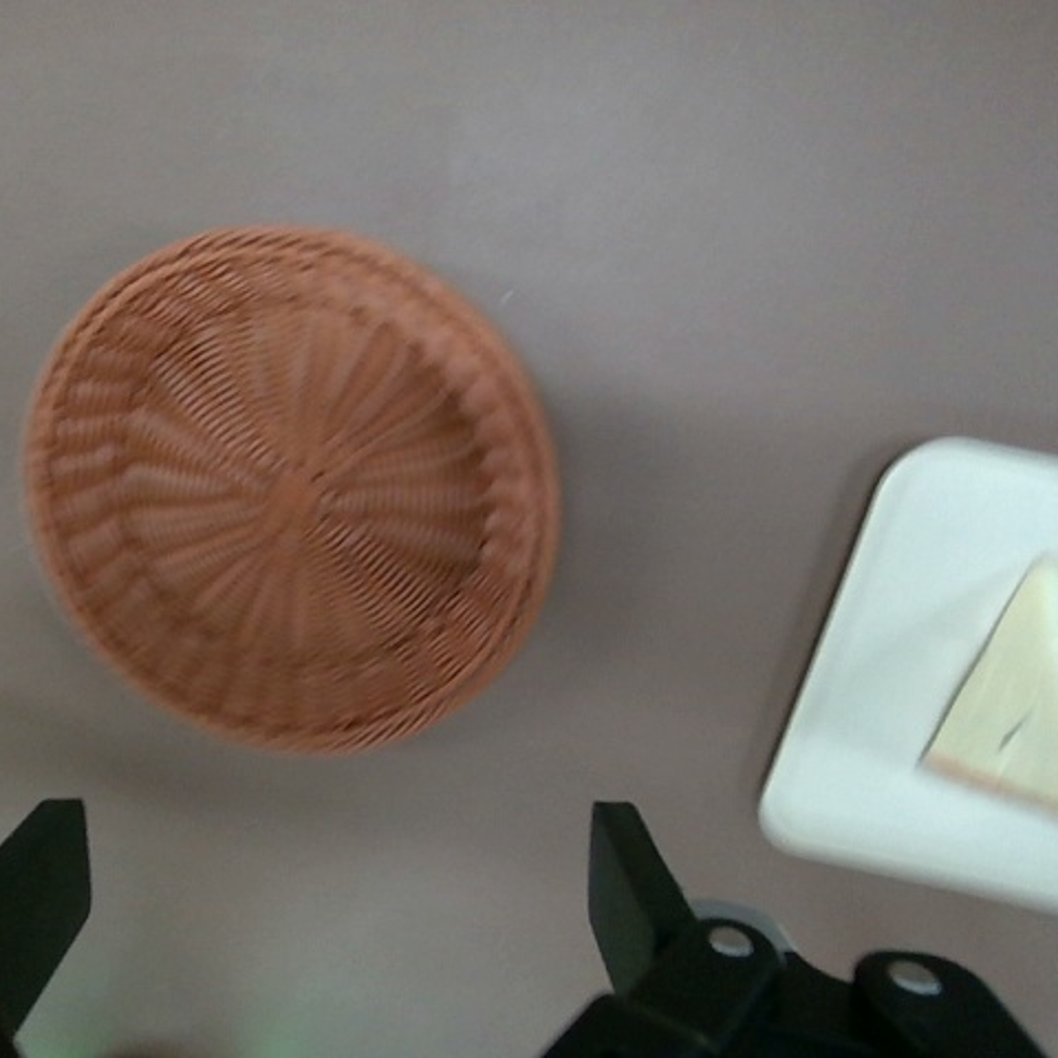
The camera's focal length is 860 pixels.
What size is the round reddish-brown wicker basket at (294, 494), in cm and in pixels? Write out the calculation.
Real size ~ 28.8 cm
Edge pixels: (99, 293), (485, 679)
Size in pixels = sqrt((485 - 99)**2 + (679 - 293)**2) = 546 px
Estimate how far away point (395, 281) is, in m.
0.41
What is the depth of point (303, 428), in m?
0.49
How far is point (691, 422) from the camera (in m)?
0.48
